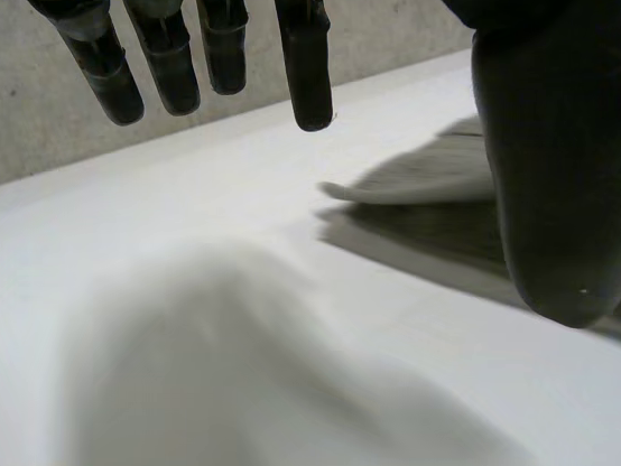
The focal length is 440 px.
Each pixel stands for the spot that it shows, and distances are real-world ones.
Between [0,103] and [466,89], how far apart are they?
58.3 centimetres

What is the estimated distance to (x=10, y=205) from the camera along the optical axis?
45.8 centimetres

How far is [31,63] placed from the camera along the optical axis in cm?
52.3

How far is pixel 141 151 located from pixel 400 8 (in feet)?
1.746

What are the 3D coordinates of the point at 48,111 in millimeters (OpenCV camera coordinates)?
(-330, -153, 547)

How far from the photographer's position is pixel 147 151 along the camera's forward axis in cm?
56.4

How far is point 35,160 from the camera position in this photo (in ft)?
1.819

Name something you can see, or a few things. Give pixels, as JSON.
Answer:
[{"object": "towel", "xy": [420, 175]}]

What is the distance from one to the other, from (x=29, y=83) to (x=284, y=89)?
353 millimetres

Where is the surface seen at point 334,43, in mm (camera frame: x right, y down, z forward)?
(40, -319, 733)

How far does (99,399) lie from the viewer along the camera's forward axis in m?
0.208

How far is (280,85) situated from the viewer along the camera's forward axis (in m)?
0.704

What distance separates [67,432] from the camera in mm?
194

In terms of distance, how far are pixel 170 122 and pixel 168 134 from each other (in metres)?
0.018

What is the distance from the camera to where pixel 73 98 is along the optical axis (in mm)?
557

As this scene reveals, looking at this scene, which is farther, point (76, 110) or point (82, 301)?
point (76, 110)

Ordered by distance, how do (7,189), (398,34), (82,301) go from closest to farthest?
(82,301), (7,189), (398,34)

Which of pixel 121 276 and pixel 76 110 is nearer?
pixel 121 276
